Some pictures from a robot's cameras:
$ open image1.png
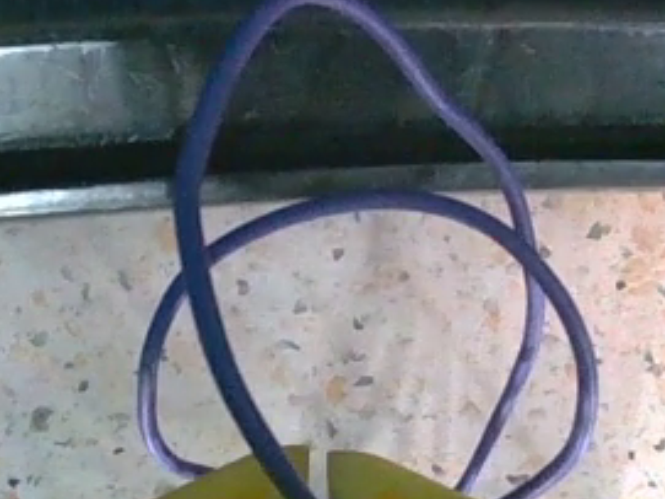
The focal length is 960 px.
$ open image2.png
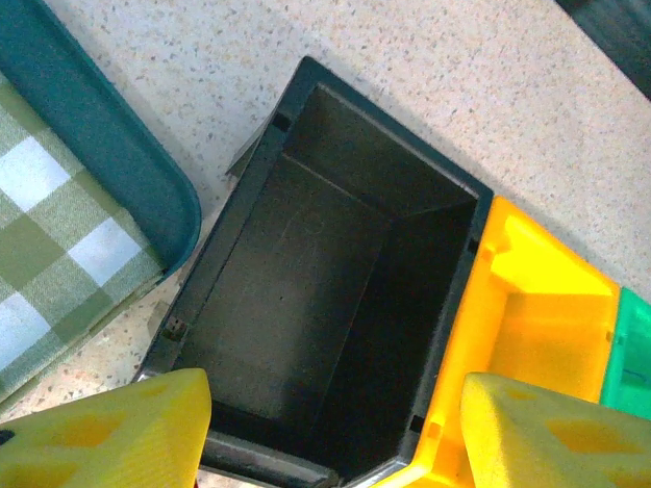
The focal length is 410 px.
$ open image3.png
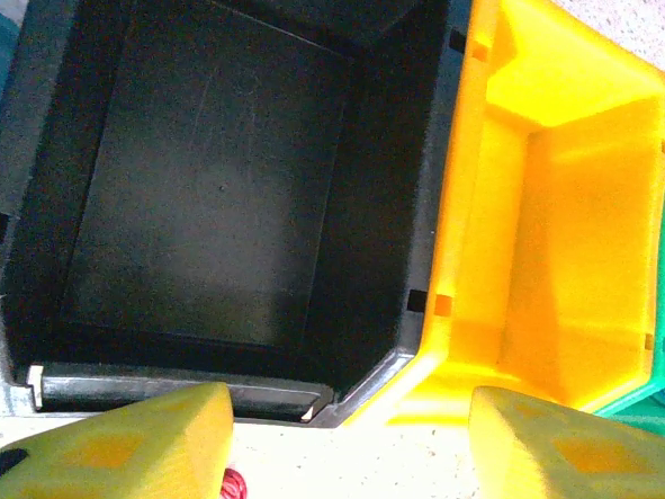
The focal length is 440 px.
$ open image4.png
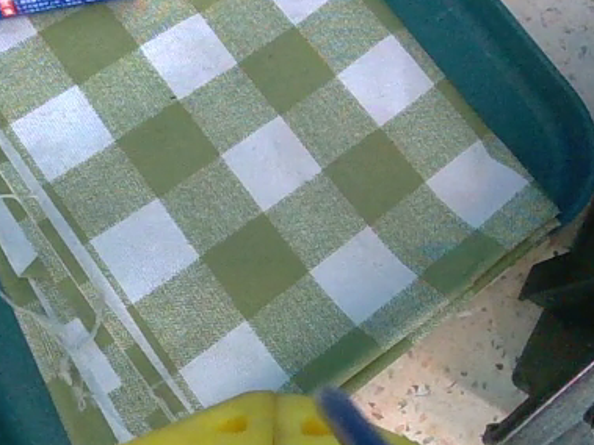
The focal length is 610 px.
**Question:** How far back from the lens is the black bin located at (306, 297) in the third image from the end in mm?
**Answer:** 242 mm

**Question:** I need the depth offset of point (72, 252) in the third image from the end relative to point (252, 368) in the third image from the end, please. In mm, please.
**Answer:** -39 mm

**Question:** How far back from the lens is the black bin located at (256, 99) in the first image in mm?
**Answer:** 95 mm

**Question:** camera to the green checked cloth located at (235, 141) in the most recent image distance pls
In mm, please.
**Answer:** 202 mm

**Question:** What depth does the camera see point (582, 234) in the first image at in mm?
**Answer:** 142 mm

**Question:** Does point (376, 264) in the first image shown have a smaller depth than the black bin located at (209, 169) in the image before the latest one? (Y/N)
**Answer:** Y

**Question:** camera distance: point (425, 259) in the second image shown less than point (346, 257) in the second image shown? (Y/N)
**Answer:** Y

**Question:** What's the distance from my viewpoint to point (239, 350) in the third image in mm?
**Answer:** 189 mm

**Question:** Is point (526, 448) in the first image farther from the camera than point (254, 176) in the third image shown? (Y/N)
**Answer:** N

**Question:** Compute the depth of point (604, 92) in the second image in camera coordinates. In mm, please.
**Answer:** 403 mm

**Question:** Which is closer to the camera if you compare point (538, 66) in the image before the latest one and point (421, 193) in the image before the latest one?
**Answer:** point (421, 193) in the image before the latest one

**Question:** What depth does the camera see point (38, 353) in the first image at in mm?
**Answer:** 129 mm

